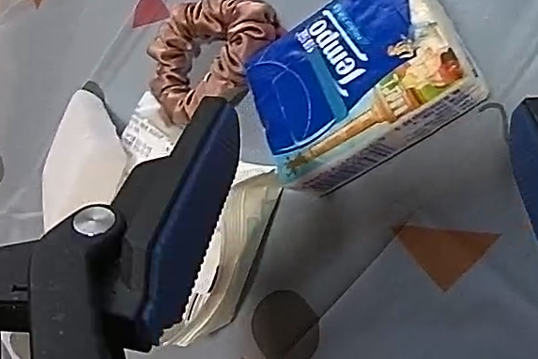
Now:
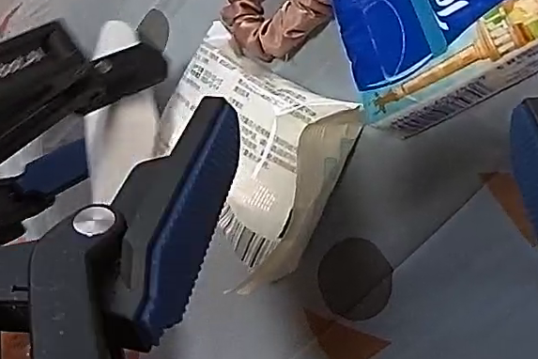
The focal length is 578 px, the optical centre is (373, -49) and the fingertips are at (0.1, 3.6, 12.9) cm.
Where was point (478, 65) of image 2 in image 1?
[377, 128]
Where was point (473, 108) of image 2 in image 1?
[378, 167]
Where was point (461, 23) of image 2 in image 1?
[359, 89]
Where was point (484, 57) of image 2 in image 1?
[382, 120]
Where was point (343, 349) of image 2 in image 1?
out of view
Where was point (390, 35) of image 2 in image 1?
[297, 103]
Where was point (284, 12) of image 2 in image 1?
[205, 83]
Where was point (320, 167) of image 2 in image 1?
[243, 227]
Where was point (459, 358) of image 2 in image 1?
out of view
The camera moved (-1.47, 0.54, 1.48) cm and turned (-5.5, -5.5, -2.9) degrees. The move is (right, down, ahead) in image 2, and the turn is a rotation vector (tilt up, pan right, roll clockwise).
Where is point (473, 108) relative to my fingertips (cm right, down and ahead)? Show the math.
Same point in image 1: (378, 167)
Lens distortion: too large to triangulate
Depth by eye ≈ 18.2 cm
Right of the camera ≈ 3.3 cm
Down from the camera ≈ 5.1 cm
Offset = (right, down, depth) - fingertips = (3.3, 5.1, 18.2) - (0.1, 3.6, 12.9) = (3.2, 1.5, 5.3) cm
Would the fingertips close on that exact spot? no
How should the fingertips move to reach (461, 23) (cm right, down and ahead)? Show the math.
Same point in image 1: (359, 89)
Lens distortion: small
Without the rotation = (359, 89) rotated by (5.5, 5.5, 2.9) degrees = (409, 32)
Disparity in x = 409 - 461 = -52 px
Pixels from centre = 409 - 373 = 36 px
Depth = (focal length * move right - pixels from centre * move ahead) / disparity = (578 * (-1.47) - 36 * 1.48) / (-52) = (-849.66 - 53.28) / (-52) = -902.94 / (-52) = 17.4 cm
Right of the camera = (x - centre x) * depth / focal length = (461 - 373) * 17.4 / 578 = 2.6 cm
Down from the camera = (y - centre y) * depth / focal length = (23 - (-49)) * 17.4 / 578 = 2.2 cm
Offset = (right, down, depth) - fingertips = (2.6, 2.2, 17.4) - (0.1, 3.6, 12.9) = (2.5, -1.4, 4.5) cm
Would the fingertips close on that exact spot? no
